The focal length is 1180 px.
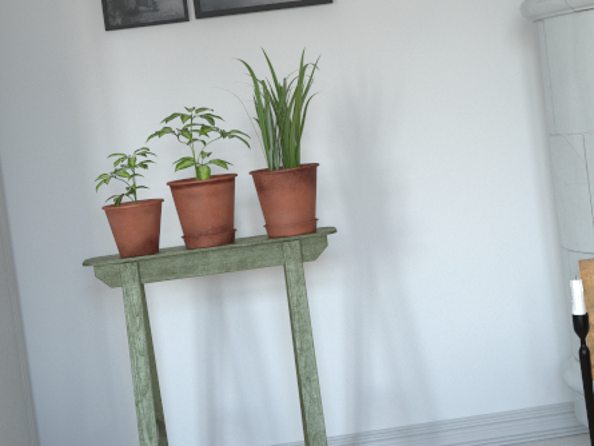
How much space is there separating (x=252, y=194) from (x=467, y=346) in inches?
32.1

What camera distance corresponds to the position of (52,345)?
3596 millimetres

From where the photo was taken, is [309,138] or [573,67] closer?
[573,67]

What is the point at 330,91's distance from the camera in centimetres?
358

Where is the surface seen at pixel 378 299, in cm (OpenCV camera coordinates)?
(25, 23, 364)

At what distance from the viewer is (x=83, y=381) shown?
142 inches

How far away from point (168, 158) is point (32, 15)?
0.58 m

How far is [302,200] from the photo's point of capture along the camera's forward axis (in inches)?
121

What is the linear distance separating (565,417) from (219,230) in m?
1.33

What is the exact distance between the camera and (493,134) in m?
3.62

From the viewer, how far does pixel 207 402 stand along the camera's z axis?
364 cm

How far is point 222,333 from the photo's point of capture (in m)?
3.62

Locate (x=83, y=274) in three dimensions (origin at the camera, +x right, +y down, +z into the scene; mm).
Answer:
(-642, 153, 3583)

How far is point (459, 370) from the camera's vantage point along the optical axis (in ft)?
12.1

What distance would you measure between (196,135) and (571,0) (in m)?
1.21

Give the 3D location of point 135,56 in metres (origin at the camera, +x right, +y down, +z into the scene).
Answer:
(-0.48, -0.50, 3.53)

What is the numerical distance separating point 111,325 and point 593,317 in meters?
1.44

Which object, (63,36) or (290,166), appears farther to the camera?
(63,36)

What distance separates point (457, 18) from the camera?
358 cm

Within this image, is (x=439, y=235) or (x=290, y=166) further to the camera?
(x=439, y=235)

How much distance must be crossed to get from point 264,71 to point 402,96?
43cm
